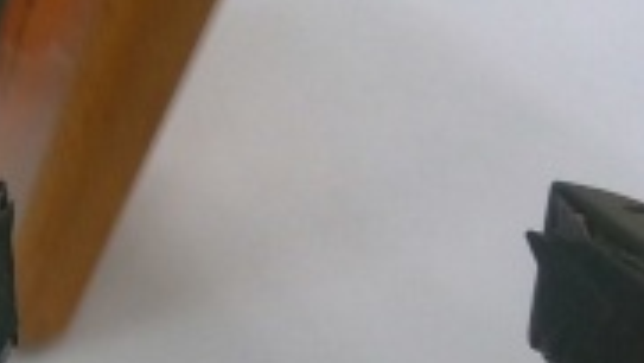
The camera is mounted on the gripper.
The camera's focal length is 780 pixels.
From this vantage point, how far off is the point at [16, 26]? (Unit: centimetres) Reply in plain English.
From the viewpoint of this photo, the point at [16, 26] is 19.0 centimetres away.
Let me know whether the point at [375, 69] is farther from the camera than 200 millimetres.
yep
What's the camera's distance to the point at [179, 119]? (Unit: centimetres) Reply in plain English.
Relative to the camera, the point at [179, 119] sits at a depth of 27.3 centimetres.
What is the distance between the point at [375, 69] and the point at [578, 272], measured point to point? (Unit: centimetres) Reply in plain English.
The estimated distance from the point at [578, 272] to the point at [375, 69] is 21.7 centimetres.
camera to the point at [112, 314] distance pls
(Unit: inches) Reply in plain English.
In camera coordinates, the point at [112, 314] has a depth of 8.5 inches.
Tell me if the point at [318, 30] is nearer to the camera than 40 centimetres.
yep
